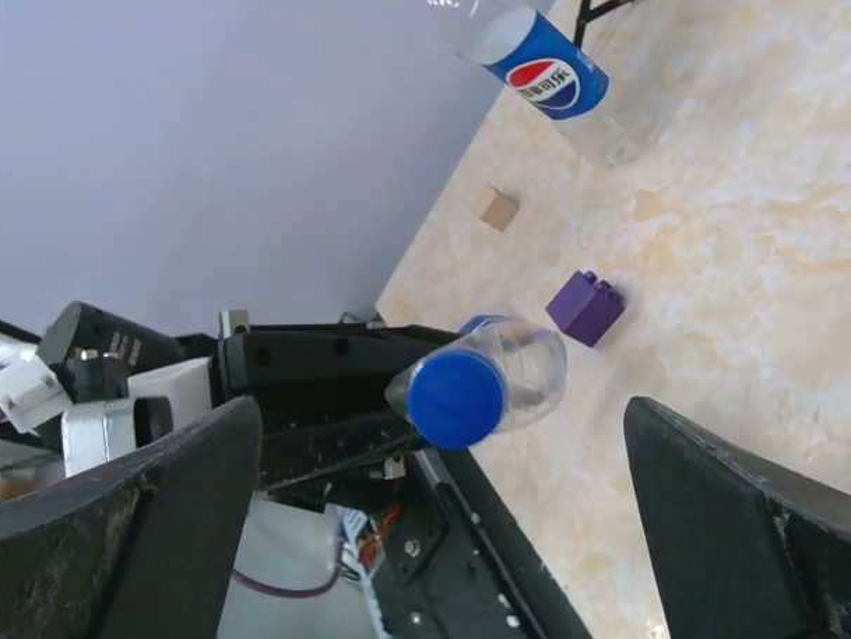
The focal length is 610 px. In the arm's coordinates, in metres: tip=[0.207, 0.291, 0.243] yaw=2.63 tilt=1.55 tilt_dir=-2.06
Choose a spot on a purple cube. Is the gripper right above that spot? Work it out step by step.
Purple cube: at (584, 308)
Where the gripper would land: (833, 584)
Gap right in the picture ~ -0.081 m
Gap up in the picture ~ 0.194 m
Picture right, in the arm's axes = (cos(yaw), sin(yaw)) = (cos(2.63), sin(2.63)) = (-0.872, 0.490)
Picture up, in the arm's axes = (-sin(yaw), cos(yaw)) = (-0.490, -0.872)
Move = gap right * picture right + gap up * picture up = -0.081 * (-0.872, 0.490) + 0.194 * (-0.490, -0.872) = (-0.024, -0.209) m
Goal = tip + move = (0.207, 0.291) + (-0.024, -0.209) = (0.183, 0.082) m
Length of the move = sqrt((-0.024)**2 + (-0.209)**2) = 0.210 m
Lined up (within 0.02 m)? 0.210 >= 0.02, so no
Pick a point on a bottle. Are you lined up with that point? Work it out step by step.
Bottle: at (502, 35)
Where the gripper would land: (833, 584)
Gap right in the picture ~ -0.024 m
Gap up in the picture ~ 0.323 m
Picture right, in the arm's axes = (cos(yaw), sin(yaw)) = (cos(2.63), sin(2.63)) = (-0.872, 0.490)
Picture up, in the arm's axes = (-sin(yaw), cos(yaw)) = (-0.490, -0.872)
Move = gap right * picture right + gap up * picture up = -0.024 * (-0.872, 0.490) + 0.323 * (-0.490, -0.872) = (-0.137, -0.293) m
Goal = tip + move = (0.207, 0.291) + (-0.137, -0.293) = (0.070, -0.002) m
Length of the move = sqrt((-0.137)**2 + (-0.293)**2) = 0.323 m
Lined up (within 0.02 m)? 0.323 >= 0.02, so no
